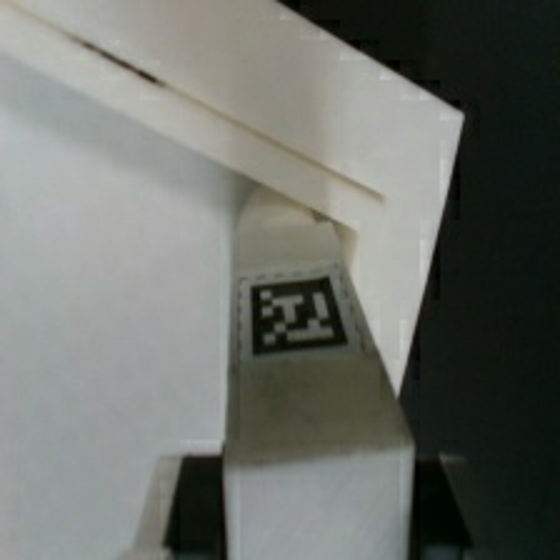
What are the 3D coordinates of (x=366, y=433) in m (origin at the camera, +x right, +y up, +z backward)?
(0.013, -0.015, -0.065)

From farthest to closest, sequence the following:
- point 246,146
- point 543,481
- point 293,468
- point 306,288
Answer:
point 543,481, point 246,146, point 306,288, point 293,468

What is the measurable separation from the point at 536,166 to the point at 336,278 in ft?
0.370

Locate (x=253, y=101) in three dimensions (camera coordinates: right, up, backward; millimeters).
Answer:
(-9, 28, -113)

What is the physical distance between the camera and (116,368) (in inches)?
5.93

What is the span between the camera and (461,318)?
6.62 inches

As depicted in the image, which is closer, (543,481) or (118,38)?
(118,38)

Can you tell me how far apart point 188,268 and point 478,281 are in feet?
0.388

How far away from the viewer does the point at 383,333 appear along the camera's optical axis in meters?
0.133

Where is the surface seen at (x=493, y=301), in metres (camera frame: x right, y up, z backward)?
(0.089, -0.006, -0.169)

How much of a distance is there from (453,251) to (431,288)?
12mm

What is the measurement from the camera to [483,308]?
0.169 metres

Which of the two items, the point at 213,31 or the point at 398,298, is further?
the point at 398,298

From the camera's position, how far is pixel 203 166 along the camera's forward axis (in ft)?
0.459

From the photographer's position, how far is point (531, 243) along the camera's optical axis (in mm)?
166

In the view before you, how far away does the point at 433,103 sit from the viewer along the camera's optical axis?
0.120 m

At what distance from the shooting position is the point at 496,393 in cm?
17.8

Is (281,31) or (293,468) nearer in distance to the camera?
(293,468)

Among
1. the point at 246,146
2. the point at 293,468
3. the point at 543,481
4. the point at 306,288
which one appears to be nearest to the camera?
the point at 293,468

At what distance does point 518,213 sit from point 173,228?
0.137m

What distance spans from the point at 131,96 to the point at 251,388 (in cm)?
6.5

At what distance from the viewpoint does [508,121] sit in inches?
6.04

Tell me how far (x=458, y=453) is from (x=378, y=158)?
10.4 cm
